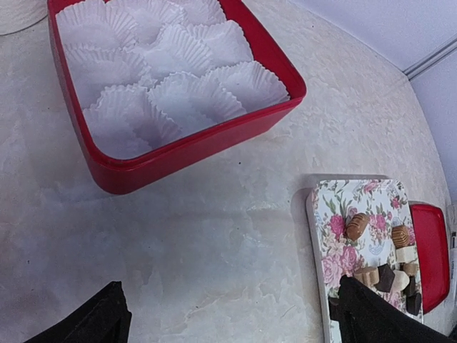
Q1. State the lateral offset of the tan chocolate @ <355, 228> with respect to the gripper tips. [cm]
A1. Looks like 13.0 centimetres right.

Q2. State the lateral offset of the red box @ <118, 176> with respect to the gripper tips. [cm]
A2. Looks like 6.3 centimetres left.

Q3. How much up-down offset separates the red box @ <118, 176> from the TCP's approach line in the tool frame (cm)?
A3. Nudge it 2.7 centimetres up.

Q4. How far should the end effector advance along its axis to be level with the red box @ <118, 176> (cm)?
A4. 5.5 centimetres or so.

Q5. If the hand keeps moving straight where it points, how far until the fingertips are level with the tan chocolate @ <355, 228> (cm)?
A5. Looks like 12.2 centimetres.

